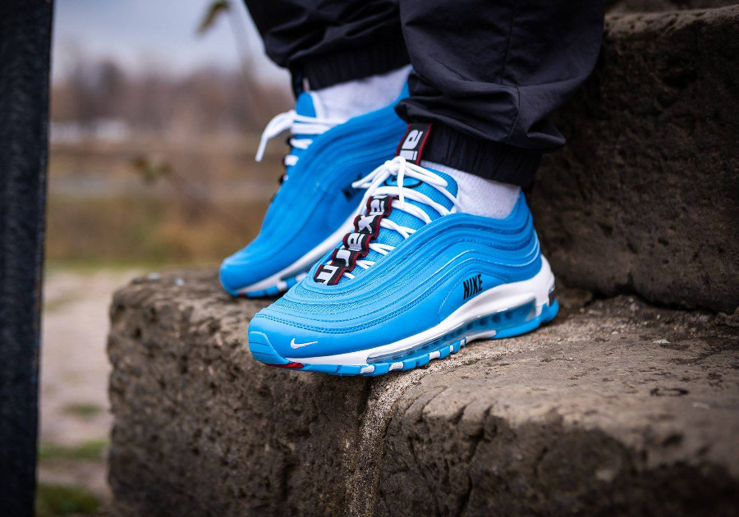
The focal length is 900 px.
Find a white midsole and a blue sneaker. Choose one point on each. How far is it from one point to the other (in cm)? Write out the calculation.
White midsole: pixel (458, 317), depth ≈ 75.1 cm
Blue sneaker: pixel (408, 283), depth ≈ 73.0 cm
Difference across the image ≈ 5.2 cm
Depth difference = 75.1 - 73.0 = 2.1 cm
Total distance = √(difference across the image² + depth difference²) = √(5.2² + 2.1²) = 5.6 cm
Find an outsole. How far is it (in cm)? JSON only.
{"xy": [419, 352], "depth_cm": 73.4}
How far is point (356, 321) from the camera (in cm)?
70.4
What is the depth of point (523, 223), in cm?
82.2
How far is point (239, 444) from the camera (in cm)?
85.1
